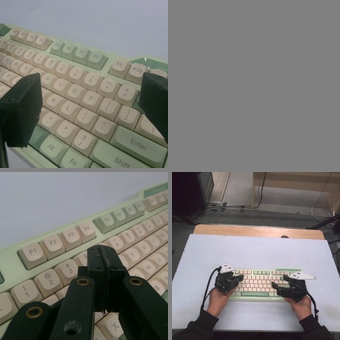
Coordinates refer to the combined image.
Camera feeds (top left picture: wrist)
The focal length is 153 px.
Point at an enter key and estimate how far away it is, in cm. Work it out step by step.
Position in the image: (138, 144)
Edge pixels: (134, 157), (144, 137)
Apparent size = √((144 - 134)² + (157 - 137)²) = 22 px
Actual size ≈ 1.7 cm
Distance from the camera = focal length · actual size / apparent size = 153 · 1.7 / 22 = 11.8 cm
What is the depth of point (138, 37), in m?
0.228
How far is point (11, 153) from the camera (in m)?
0.161
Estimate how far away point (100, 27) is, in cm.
25.8
